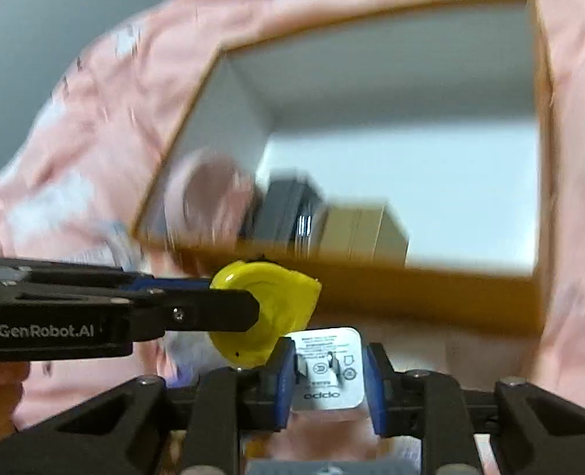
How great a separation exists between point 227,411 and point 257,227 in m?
0.240

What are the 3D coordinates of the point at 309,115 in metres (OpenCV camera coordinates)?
(0.016, -0.126, 0.433)

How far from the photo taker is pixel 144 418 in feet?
0.236

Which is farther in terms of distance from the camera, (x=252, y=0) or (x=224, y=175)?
(x=252, y=0)

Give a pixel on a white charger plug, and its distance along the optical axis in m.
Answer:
(328, 366), 0.122 m

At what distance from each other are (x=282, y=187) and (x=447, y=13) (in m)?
0.181

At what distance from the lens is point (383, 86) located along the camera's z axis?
1.221 feet

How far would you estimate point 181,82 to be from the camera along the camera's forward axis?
521mm

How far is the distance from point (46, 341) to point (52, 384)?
25.8 cm

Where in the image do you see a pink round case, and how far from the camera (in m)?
(211, 200), 0.318 m

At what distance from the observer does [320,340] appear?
12.5cm

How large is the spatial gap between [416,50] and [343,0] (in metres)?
0.236

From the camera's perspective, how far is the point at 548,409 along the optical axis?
0.223ft

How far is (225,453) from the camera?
0.062 m

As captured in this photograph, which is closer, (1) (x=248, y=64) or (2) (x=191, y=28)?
(1) (x=248, y=64)

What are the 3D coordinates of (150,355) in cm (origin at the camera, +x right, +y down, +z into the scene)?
(-11.8, 9.5, 33.5)

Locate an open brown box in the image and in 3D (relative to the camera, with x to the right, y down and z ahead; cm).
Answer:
(455, 290), at (8.4, 2.8, 21.2)

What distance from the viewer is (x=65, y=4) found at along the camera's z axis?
1.230m

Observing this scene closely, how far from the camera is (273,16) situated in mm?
522

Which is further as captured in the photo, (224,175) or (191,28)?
(191,28)
